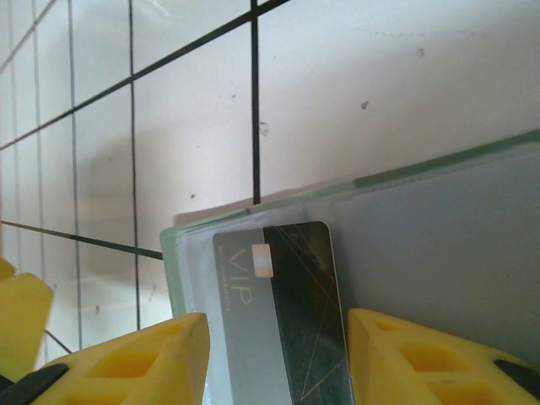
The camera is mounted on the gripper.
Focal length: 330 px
point column 519, row 213 depth from viewpoint ... 7.3 cm
estimated depth of point column 261, row 45 ... 12.3 cm
lens-to-point column 315, row 135 distance ... 10.9 cm
